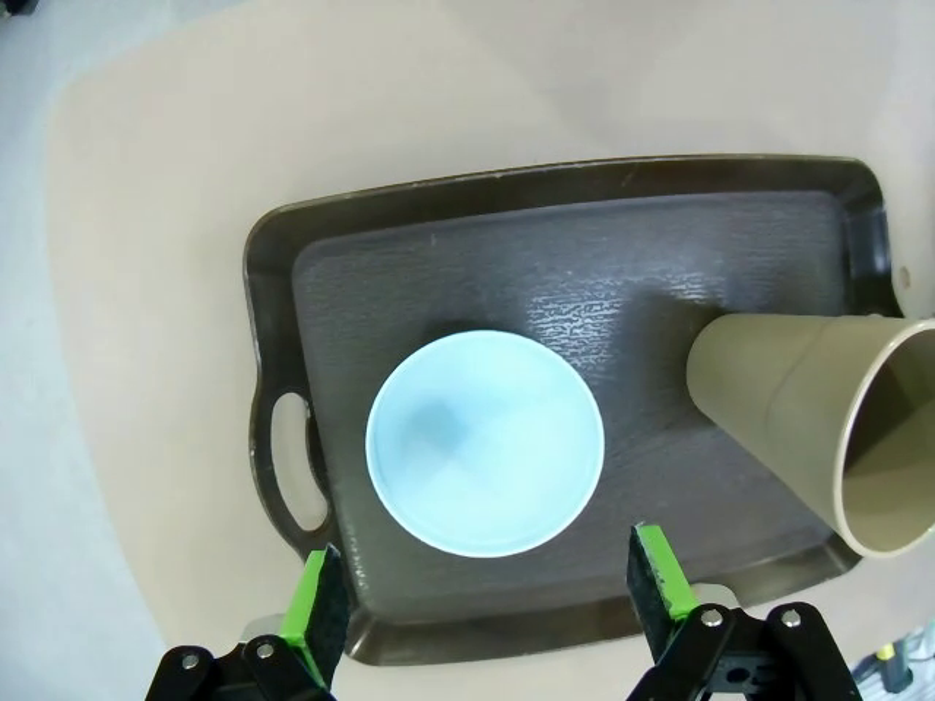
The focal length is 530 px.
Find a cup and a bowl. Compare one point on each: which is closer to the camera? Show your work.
Cup: at (805, 425), depth ≈ 15.8 cm
Bowl: at (485, 443), depth ≈ 28.4 cm
Compare the depths: 15.8 < 28.4
Closer to the camera: cup
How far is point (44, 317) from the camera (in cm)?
30.1
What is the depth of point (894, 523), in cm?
15.2
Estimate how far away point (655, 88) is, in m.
0.271
